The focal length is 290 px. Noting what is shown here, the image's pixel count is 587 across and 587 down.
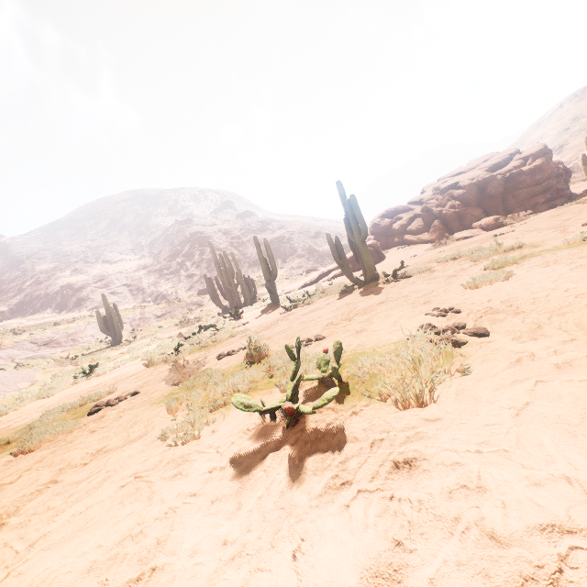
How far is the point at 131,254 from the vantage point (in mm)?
69875

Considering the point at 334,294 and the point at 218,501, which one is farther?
the point at 334,294

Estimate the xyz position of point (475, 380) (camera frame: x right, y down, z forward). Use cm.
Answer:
(139, 66, 223)

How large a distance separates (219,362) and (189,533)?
4427 millimetres

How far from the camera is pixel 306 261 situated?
162 feet

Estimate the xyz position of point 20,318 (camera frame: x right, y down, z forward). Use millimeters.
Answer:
(-47182, 4361, 50750)

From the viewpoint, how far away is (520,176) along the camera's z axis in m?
16.9

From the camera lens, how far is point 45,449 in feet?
13.3

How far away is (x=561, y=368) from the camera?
2.02 m

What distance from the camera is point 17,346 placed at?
76.8 feet

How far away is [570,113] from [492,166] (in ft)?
206

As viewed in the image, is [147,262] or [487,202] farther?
[147,262]

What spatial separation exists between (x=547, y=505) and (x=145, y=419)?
13.5 ft

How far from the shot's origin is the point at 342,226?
2906 inches

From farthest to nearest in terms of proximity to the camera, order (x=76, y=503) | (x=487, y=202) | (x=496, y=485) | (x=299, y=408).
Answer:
(x=487, y=202) → (x=76, y=503) → (x=299, y=408) → (x=496, y=485)

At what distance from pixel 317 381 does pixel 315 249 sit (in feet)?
163

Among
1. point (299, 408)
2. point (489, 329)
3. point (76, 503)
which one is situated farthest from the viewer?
point (489, 329)

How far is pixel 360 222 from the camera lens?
31.8 ft

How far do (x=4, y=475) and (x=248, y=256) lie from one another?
5214 cm

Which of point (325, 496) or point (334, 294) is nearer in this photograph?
point (325, 496)

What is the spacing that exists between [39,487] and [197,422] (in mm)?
1565

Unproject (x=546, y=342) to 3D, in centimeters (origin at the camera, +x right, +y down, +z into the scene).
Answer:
(207, 40, 240)

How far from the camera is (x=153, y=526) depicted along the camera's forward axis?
70.7 inches
